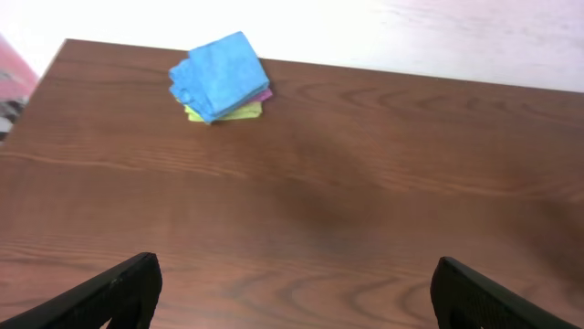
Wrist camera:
### What's the depth of the purple cloth in this frame?
25.8 inches

### Where in the image can you see a light-green cloth?
(x=239, y=113)

